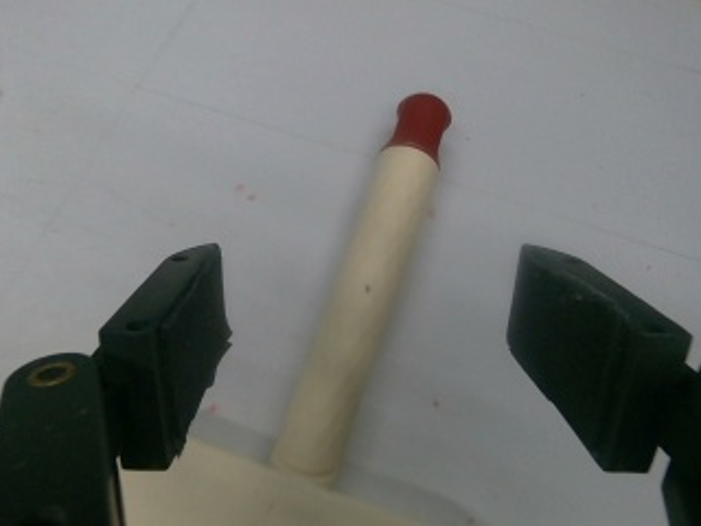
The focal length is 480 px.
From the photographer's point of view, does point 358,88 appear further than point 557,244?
Yes

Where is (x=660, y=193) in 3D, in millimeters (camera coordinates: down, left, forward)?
(-29, -128, 202)

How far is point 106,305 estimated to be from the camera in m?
0.163

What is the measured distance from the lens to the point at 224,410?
0.153 m

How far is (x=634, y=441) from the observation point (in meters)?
0.072

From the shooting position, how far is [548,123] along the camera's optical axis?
211 millimetres

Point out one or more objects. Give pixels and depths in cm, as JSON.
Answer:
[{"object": "handle", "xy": [371, 286], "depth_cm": 16.3}]

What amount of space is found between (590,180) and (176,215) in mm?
168

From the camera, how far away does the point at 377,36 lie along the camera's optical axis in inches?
8.75

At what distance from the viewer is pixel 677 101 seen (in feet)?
0.729

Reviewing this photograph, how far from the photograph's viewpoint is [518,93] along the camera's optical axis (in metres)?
0.216

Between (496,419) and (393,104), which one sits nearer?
(496,419)

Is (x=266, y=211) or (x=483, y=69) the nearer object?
(x=266, y=211)

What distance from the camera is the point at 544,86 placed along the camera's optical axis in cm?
21.9

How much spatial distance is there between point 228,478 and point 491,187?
144mm

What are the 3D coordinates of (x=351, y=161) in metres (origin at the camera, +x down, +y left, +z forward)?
(-0.042, 0.000, 0.195)

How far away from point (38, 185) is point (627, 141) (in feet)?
0.801

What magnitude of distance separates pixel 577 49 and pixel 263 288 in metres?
0.187
